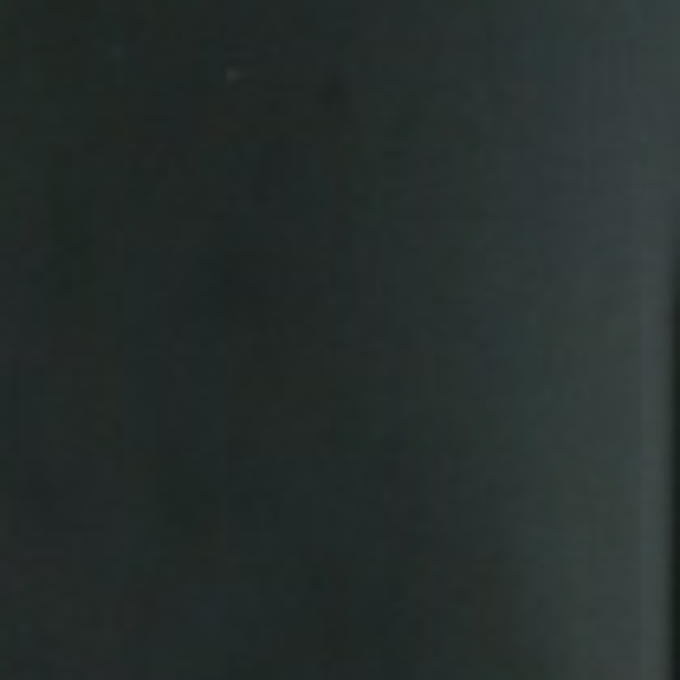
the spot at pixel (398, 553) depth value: 0.231 meters.
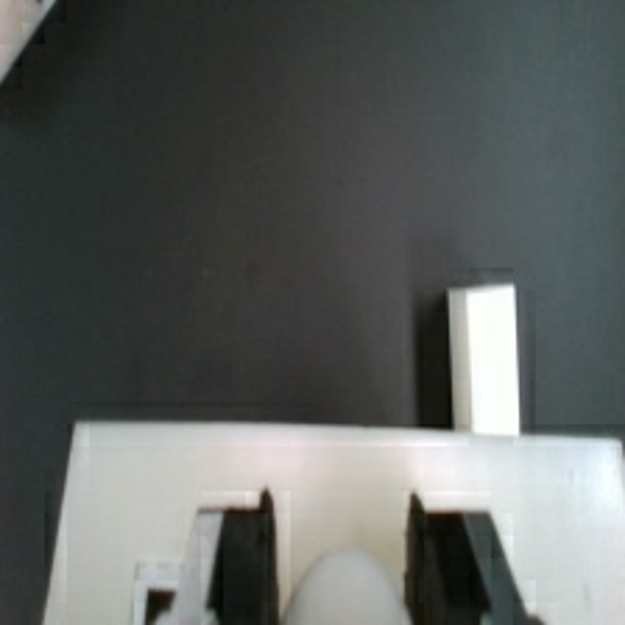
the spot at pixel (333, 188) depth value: 0.223 meters.
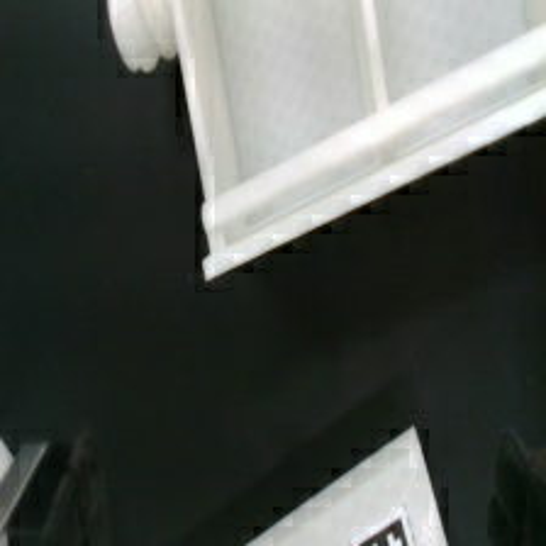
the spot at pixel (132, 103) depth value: 0.185 meters.
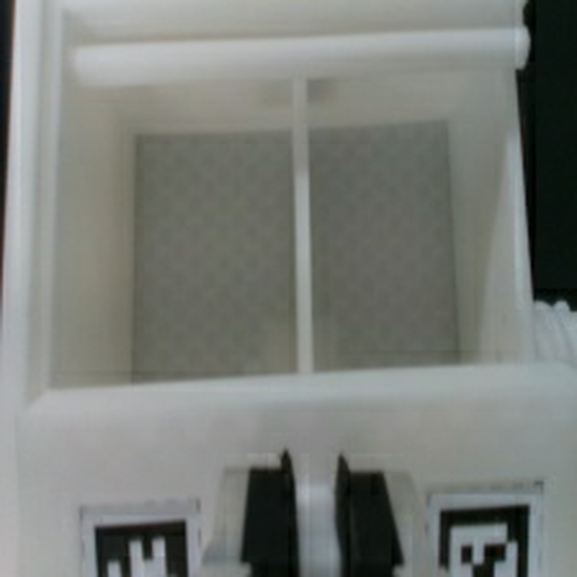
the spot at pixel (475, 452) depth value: 0.078 meters.
